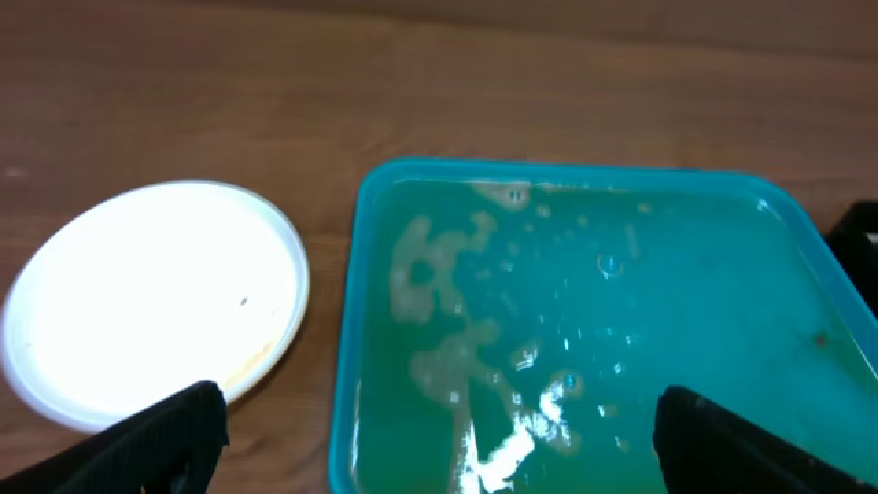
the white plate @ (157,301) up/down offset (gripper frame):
Down: 10 centimetres.
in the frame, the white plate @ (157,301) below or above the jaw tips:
Above.
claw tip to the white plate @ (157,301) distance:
30 centimetres.
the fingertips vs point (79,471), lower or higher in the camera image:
Higher.
